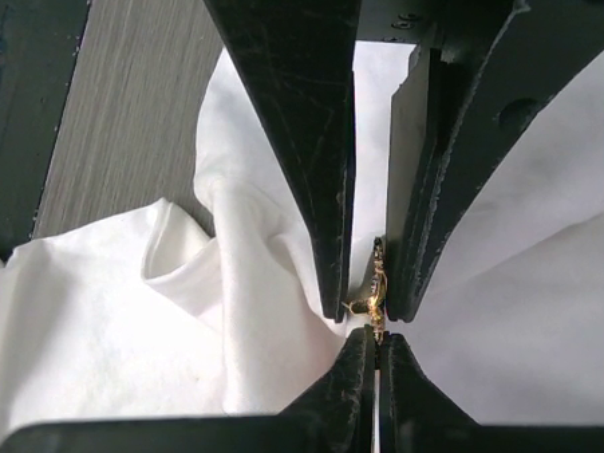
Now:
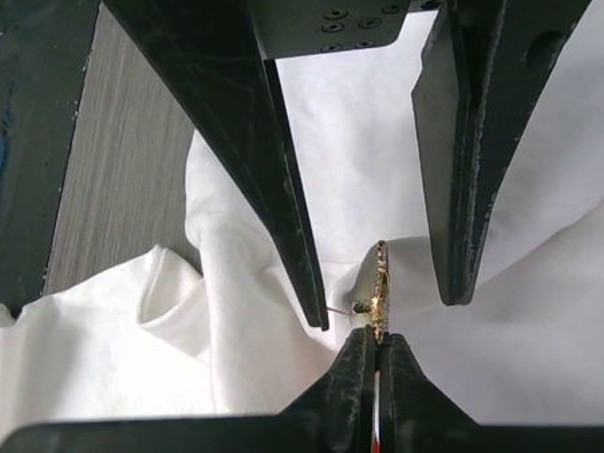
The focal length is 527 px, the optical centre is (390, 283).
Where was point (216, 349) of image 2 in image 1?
[229, 313]
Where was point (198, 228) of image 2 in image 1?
[211, 187]
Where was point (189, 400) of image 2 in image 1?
[186, 358]
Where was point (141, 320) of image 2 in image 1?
[145, 276]
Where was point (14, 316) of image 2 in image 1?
[1, 257]
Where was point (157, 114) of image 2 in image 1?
[167, 61]
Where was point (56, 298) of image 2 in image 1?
[48, 242]
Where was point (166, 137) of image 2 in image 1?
[176, 86]
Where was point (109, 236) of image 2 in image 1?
[108, 183]
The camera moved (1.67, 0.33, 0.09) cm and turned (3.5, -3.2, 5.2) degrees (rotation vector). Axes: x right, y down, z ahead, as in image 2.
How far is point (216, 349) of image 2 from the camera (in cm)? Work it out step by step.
Same point in image 1: (229, 313)
Lens distortion: small
With the camera's turn undone = (229, 313) rotated by (-3.5, 3.2, -5.2) degrees = (265, 358)
Parallax in x = 265 - 216 = 49 px
Pixels from centre = 265 - 390 = -125 px
Depth = (focal length * move right - pixels from centre * move ahead) / parallax = (527 * 1.67 - (-125) * 0.09) / 49 = (880.09 - (-11.25)) / 49 = 891.34 / 49 = 18.2 cm
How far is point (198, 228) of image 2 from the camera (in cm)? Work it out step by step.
Same point in image 1: (211, 187)
Lens distortion: small
With the camera's turn undone = (211, 187) rotated by (-3.5, 3.2, -5.2) degrees = (238, 236)
Parallax in x = 238 - 198 = 40 px
Pixels from centre = 238 - 390 = -152 px
Depth = (focal length * move right - pixels from centre * move ahead) / parallax = (527 * 1.67 - (-152) * 0.09) / 40 = (880.09 - (-13.68)) / 40 = 893.77 / 40 = 22.3 cm
